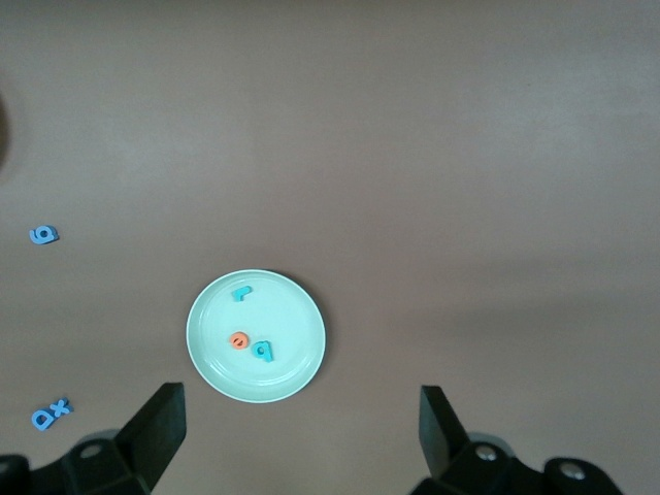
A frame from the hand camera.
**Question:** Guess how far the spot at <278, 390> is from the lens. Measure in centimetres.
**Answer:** Approximately 58.3 centimetres.

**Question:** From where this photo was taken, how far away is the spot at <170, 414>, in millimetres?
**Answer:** Approximately 136 millimetres.

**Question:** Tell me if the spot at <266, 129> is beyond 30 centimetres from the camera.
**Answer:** Yes.

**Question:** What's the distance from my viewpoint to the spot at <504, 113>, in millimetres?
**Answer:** Approximately 536 millimetres.

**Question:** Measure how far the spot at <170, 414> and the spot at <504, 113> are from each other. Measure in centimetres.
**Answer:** Approximately 54.8 centimetres.

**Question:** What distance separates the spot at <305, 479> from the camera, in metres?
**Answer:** Approximately 0.624 metres.

